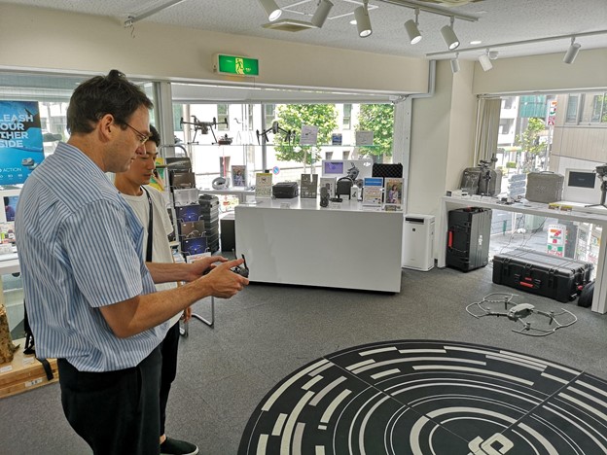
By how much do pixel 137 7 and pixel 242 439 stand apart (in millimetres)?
3109

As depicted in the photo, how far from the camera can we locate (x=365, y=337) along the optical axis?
3.85 metres

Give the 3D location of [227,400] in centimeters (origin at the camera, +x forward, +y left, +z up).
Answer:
(298, 50, -113)

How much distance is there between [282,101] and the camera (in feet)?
22.2

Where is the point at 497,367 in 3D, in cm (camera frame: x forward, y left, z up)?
(336, -143, -104)

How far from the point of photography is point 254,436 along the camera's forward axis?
2.62m

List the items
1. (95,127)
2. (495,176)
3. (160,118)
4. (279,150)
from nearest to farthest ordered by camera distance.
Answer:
(95,127)
(160,118)
(495,176)
(279,150)

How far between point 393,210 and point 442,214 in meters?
1.30

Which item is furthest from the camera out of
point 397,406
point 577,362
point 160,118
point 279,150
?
point 279,150

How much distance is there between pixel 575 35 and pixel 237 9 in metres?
3.08

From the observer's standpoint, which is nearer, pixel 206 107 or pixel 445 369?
pixel 445 369

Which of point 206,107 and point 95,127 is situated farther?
point 206,107

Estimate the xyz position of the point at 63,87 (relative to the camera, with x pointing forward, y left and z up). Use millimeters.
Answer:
(3924, 2066, 1202)

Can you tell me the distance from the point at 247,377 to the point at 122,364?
2.07 meters

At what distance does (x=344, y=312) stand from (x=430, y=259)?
1.83m

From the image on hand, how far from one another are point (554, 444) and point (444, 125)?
13.4 feet

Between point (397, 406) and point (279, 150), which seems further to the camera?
point (279, 150)

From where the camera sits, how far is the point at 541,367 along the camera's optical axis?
11.1 feet

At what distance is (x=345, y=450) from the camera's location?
2.51 m

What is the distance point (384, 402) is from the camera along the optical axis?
9.67ft

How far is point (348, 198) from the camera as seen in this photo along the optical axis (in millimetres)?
5250

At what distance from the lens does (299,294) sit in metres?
4.86

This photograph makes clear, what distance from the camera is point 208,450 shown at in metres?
2.52
